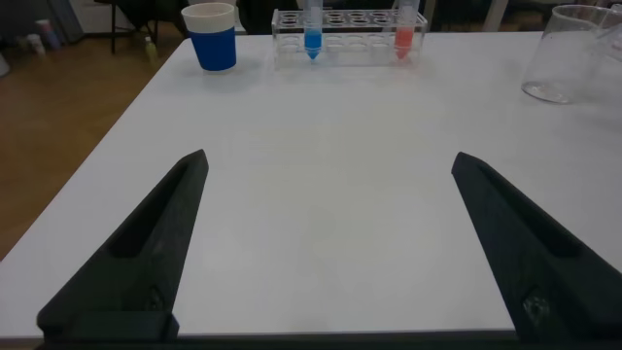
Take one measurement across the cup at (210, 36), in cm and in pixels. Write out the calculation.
Real size ≈ 6.4 cm
Endpoints: (190, 37), (234, 36)
Apparent size = √((234 - 190)² + (37 - 36)²) = 44 px
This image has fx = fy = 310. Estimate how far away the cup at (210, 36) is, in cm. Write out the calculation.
Depth = focal length · real size / apparent size = 310 · 6.4 / 44 = 45.1 cm
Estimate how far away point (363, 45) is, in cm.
53.7
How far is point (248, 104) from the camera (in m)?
0.431
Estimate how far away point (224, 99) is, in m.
0.443
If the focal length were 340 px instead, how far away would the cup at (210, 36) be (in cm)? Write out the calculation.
Depth = focal length · real size / apparent size = 340 · 6.4 / 44 = 49.5 cm
